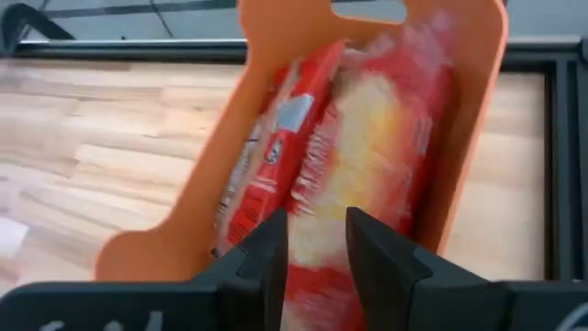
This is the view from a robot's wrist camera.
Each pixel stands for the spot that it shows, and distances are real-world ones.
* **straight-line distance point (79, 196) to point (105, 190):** 40mm
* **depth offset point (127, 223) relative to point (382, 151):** 145mm
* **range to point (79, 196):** 370mm
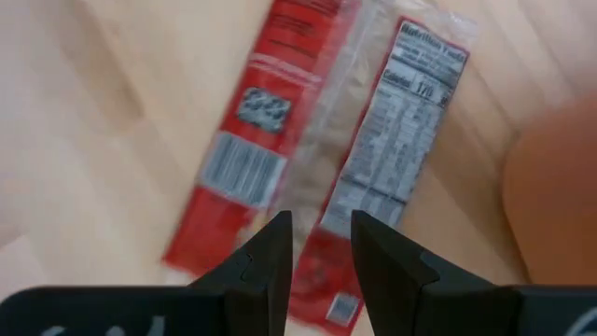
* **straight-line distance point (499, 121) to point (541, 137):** 28mm
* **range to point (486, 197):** 162mm
